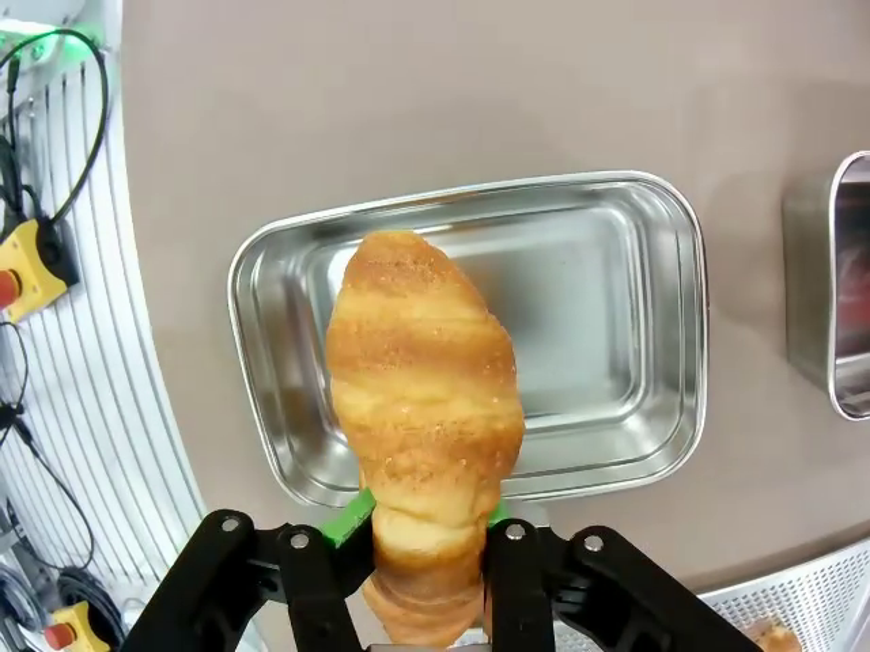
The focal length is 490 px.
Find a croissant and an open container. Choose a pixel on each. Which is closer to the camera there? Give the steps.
Croissant: at (423, 394), depth ≈ 10.6 cm
Open container: at (597, 311), depth ≈ 22.7 cm
Depths: 10.6 < 22.7
Closer to the camera: croissant
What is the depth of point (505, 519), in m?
0.11
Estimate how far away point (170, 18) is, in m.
0.21
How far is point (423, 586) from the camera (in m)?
0.11
